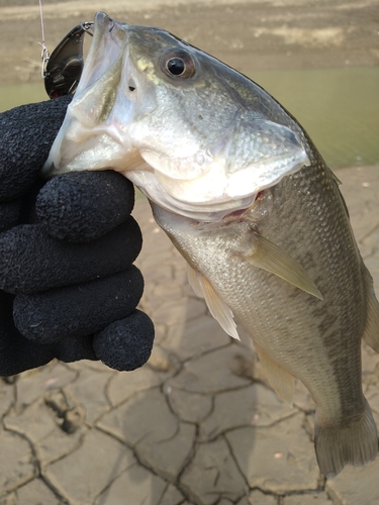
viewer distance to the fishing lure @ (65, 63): 24.1 centimetres
